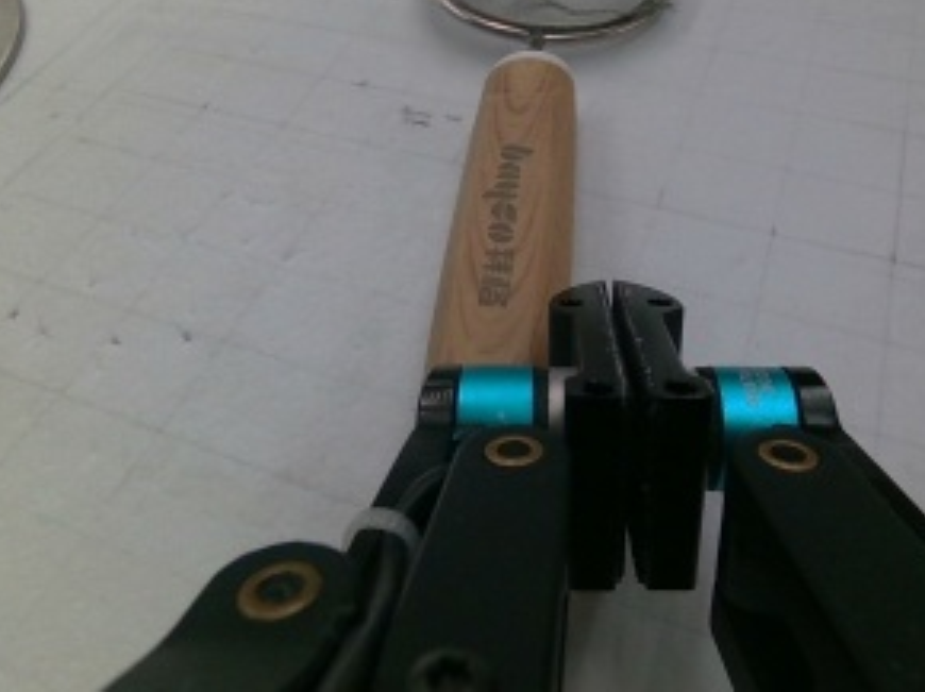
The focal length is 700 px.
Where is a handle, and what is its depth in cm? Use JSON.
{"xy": [505, 253], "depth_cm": 11.5}
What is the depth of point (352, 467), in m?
0.119
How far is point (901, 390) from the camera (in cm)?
12.3
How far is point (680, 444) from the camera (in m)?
0.074
